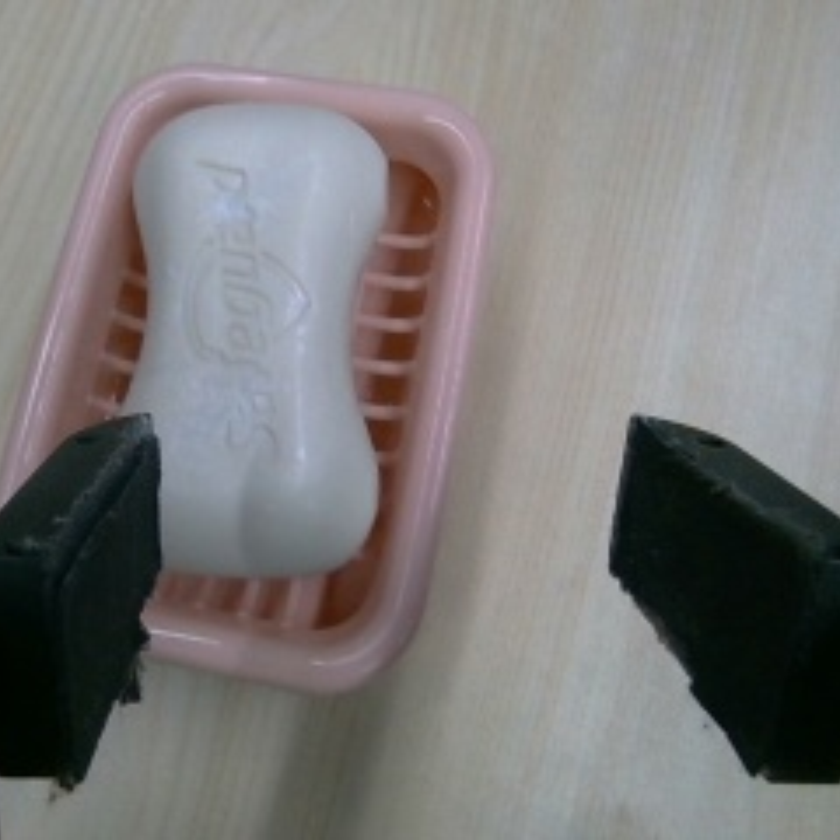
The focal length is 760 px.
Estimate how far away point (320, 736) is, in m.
0.163
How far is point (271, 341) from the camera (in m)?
0.132
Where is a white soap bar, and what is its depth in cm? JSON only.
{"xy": [264, 176], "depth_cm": 13.9}
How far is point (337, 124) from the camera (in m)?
0.144
